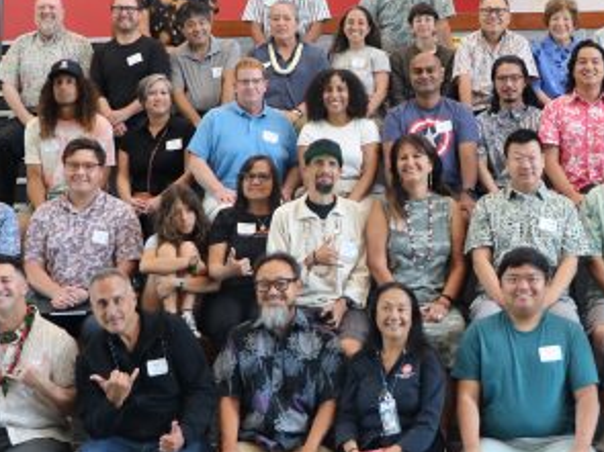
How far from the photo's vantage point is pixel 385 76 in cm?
597

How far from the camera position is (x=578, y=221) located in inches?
175

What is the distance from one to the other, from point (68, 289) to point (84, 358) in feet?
2.53

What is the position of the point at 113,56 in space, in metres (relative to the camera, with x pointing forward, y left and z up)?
(6.20, 1.02, 0.94)

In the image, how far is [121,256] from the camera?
4840mm

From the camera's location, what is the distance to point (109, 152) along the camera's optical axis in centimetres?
547

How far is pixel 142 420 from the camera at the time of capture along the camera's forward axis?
4.02 m

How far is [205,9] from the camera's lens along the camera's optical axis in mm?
6308

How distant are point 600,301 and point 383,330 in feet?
3.48

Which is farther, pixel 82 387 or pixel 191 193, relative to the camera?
pixel 191 193

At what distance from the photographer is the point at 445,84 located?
611cm

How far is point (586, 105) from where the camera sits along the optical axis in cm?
519

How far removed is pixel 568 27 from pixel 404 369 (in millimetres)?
2845

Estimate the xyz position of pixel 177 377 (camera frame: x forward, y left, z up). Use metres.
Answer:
(4.06, 0.44, -0.55)

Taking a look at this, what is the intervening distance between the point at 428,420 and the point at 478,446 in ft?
0.65

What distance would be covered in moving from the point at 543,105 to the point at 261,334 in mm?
2461

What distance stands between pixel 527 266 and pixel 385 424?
75 cm

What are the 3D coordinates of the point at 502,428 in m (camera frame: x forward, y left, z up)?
(3.84, -0.72, -0.73)

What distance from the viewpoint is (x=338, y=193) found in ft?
16.0

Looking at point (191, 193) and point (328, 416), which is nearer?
point (328, 416)

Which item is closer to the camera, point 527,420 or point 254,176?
point 527,420
